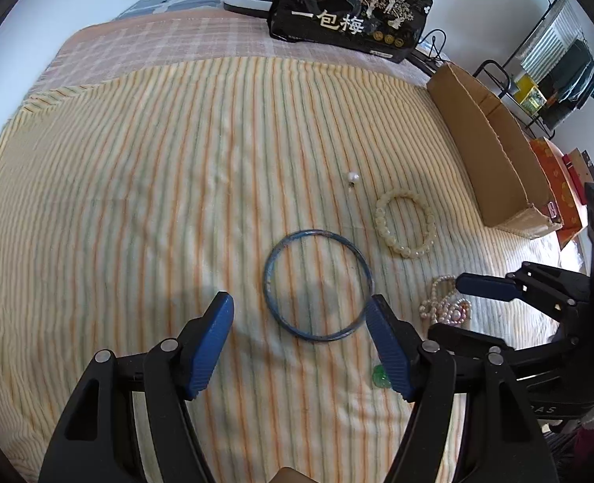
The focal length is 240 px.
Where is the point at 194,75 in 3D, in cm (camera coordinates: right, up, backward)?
(-10.0, 16.1, -18.2)

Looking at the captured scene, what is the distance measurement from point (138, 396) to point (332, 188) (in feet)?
0.61

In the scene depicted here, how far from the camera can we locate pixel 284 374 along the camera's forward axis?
0.402ft

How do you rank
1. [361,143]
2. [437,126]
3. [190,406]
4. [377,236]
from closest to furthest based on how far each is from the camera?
[190,406]
[377,236]
[361,143]
[437,126]

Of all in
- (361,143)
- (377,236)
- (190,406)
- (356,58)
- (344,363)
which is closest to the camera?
(190,406)

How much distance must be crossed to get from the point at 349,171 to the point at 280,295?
4.22 inches

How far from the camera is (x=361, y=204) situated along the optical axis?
0.17 m

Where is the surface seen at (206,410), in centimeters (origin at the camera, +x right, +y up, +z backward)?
(-5.0, -9.4, -10.5)

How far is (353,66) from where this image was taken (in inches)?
9.96

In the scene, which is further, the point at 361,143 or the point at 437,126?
the point at 437,126

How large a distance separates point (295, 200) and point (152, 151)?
11.2cm

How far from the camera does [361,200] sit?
0.17m

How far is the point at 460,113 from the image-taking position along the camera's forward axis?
0.22 meters

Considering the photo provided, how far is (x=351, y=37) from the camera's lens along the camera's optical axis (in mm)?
256

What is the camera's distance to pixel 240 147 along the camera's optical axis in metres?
0.16

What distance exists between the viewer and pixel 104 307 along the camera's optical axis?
10.6cm

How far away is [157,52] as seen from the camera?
0.625 ft

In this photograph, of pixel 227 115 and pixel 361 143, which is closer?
pixel 227 115

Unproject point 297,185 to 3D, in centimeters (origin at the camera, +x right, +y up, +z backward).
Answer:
(0.0, 3.8, -16.5)

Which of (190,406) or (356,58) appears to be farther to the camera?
(356,58)

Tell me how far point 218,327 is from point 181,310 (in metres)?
0.04

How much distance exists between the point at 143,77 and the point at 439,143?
0.33m

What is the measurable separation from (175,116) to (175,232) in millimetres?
102
